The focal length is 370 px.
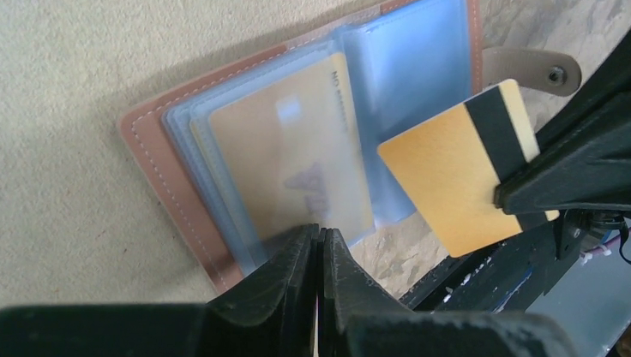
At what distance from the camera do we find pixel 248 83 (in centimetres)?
11.7

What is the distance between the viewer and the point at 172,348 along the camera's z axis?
32mm

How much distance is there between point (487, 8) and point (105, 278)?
0.204 m

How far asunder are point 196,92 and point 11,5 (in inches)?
1.84

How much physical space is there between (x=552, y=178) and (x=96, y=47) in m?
0.161

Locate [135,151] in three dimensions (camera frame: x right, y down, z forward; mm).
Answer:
(-55, -8, 115)

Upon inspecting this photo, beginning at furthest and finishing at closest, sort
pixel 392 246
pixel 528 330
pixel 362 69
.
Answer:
pixel 392 246, pixel 362 69, pixel 528 330

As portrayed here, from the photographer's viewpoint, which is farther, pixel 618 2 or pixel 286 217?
pixel 618 2

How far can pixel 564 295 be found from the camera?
1.316 ft

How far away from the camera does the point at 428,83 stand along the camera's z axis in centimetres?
15.7

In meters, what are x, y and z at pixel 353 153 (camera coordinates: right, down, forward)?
(0.016, -0.010, 0.150)

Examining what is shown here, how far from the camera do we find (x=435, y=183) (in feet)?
0.500

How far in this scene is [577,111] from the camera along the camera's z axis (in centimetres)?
13.1

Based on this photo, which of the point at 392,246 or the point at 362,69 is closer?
the point at 362,69

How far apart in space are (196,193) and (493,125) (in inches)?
4.30

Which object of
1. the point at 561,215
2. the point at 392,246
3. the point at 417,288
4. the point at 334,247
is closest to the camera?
the point at 334,247

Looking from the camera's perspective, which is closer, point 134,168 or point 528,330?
point 528,330

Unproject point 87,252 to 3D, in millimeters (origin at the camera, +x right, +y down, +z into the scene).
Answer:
(-73, 24, 122)

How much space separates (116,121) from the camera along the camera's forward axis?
0.368 ft

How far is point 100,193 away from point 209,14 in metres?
0.064

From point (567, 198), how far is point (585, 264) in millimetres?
348

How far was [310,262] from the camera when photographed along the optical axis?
0.392 feet

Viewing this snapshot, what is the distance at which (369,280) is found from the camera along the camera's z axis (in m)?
0.089
